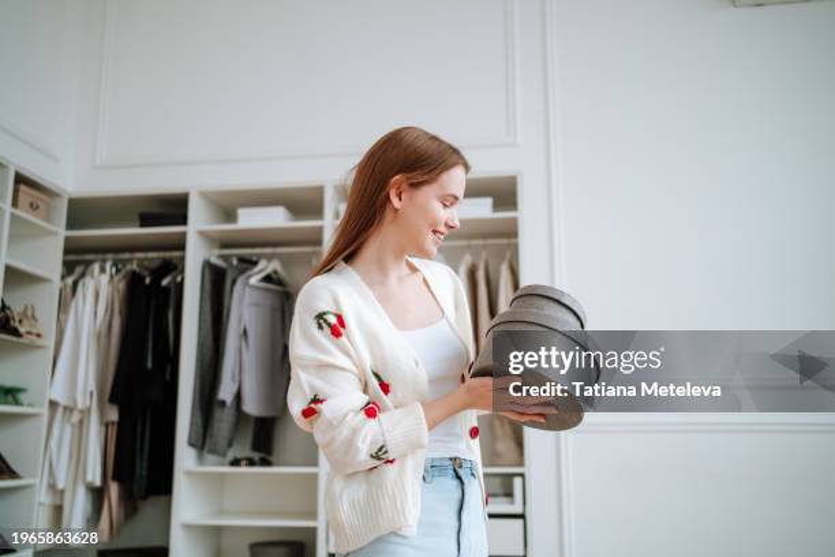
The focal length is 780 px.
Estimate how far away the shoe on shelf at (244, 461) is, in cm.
357.2
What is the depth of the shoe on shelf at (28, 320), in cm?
352.1
